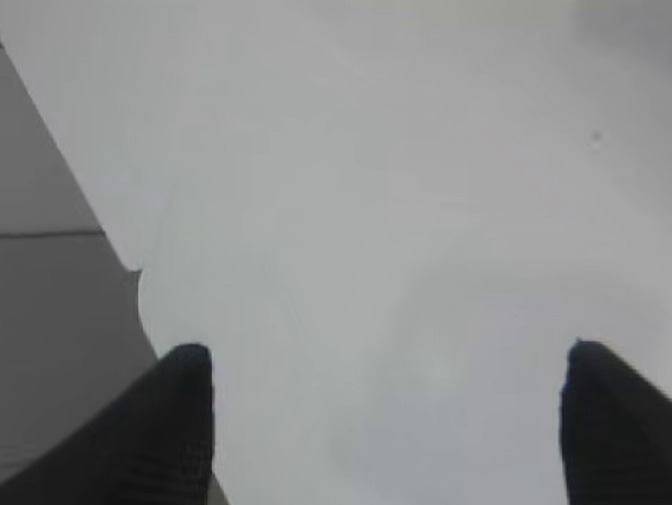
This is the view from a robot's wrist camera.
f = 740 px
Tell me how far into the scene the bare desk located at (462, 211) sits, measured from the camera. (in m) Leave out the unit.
0.301
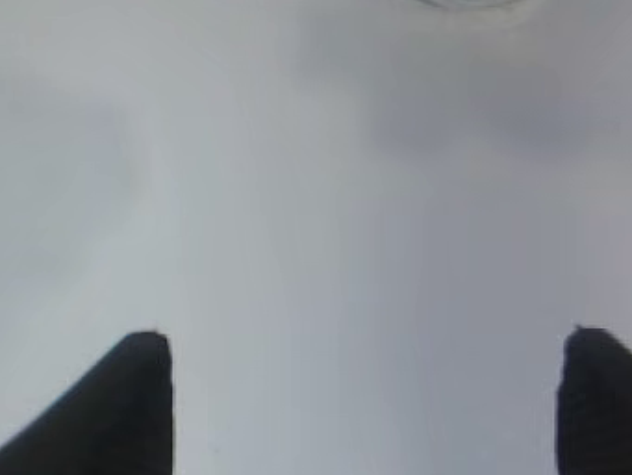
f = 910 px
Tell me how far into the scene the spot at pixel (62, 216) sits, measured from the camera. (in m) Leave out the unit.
0.265
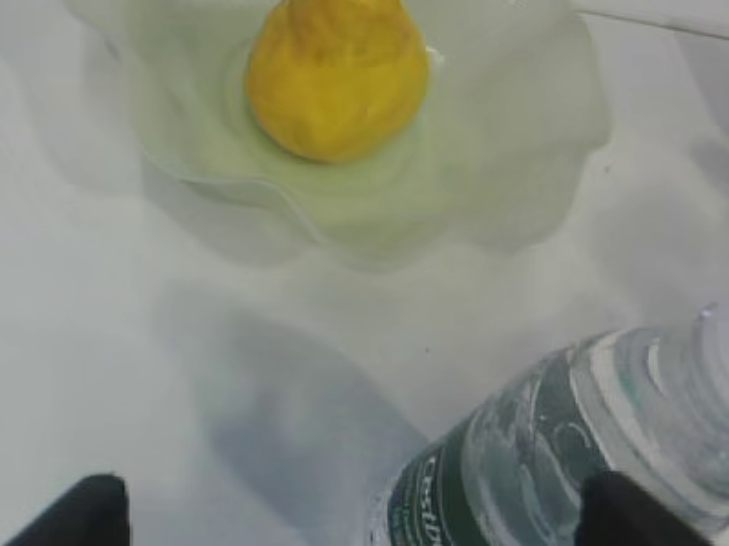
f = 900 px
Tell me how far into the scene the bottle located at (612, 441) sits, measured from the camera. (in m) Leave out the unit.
0.198
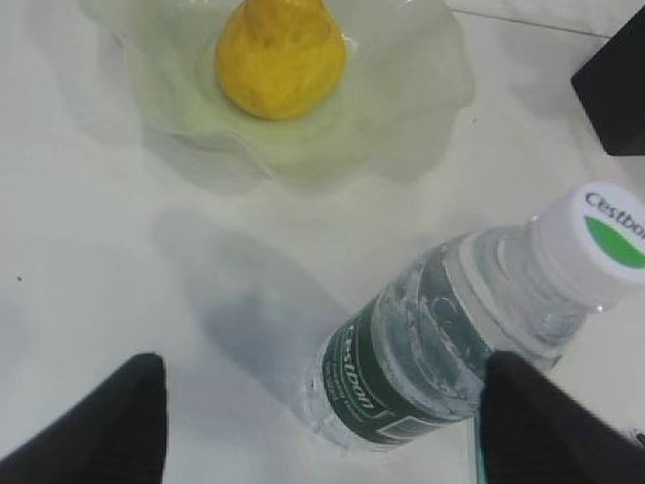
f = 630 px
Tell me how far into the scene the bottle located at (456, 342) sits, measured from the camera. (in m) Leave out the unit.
0.206
